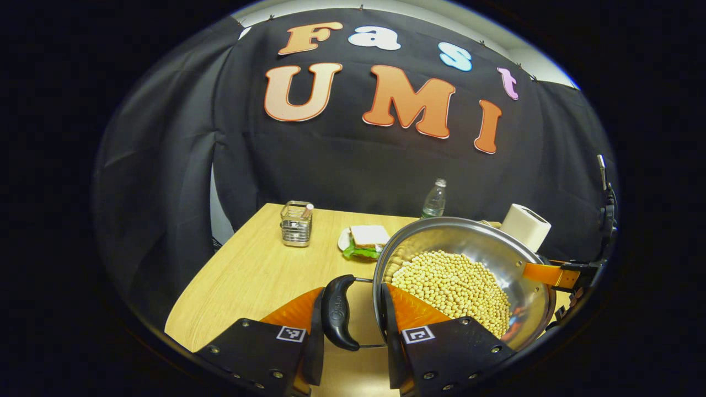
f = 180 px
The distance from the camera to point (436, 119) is 549mm.
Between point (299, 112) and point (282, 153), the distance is 202mm.
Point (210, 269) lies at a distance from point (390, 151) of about 697mm.
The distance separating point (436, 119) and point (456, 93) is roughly 179mm.
